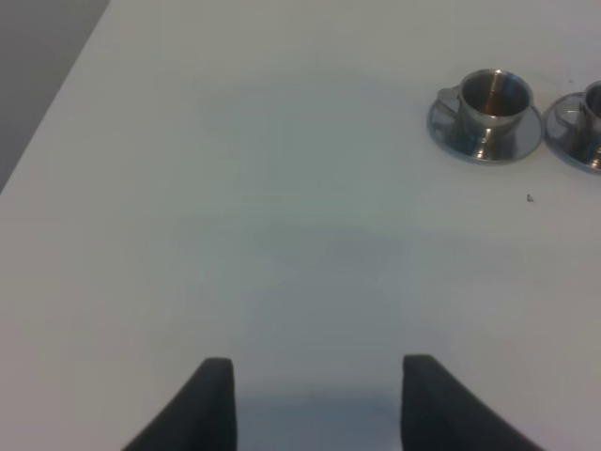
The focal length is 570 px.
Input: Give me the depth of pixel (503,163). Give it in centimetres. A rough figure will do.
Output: around 38 cm
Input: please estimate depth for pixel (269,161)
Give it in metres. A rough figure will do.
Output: around 0.38 m
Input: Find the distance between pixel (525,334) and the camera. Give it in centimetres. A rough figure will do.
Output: around 31 cm
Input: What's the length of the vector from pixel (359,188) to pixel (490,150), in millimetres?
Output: around 91 mm
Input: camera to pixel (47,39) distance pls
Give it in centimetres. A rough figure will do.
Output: around 50 cm
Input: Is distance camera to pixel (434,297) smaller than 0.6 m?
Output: yes
